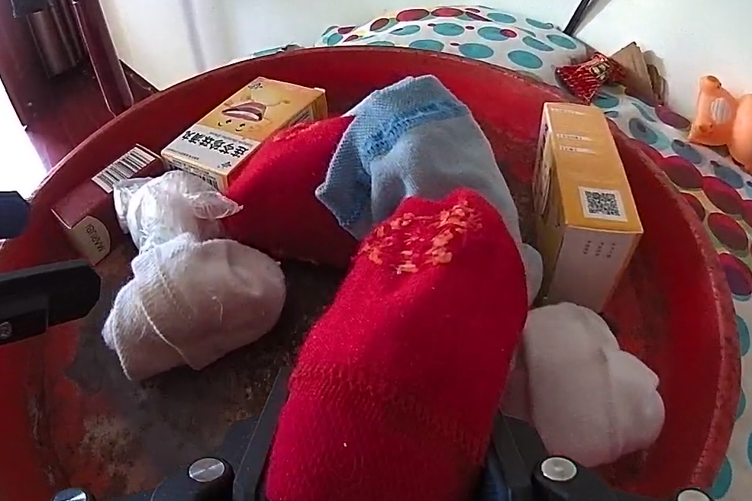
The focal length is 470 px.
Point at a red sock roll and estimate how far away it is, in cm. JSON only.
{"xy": [406, 354], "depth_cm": 8.3}
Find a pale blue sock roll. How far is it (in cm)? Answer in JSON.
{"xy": [421, 155], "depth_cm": 14.1}
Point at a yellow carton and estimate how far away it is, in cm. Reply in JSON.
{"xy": [589, 194], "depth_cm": 16.3}
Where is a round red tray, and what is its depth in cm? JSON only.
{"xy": [700, 323], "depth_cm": 14.9}
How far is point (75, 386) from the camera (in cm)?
16.7
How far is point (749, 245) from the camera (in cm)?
21.0
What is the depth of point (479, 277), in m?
0.10
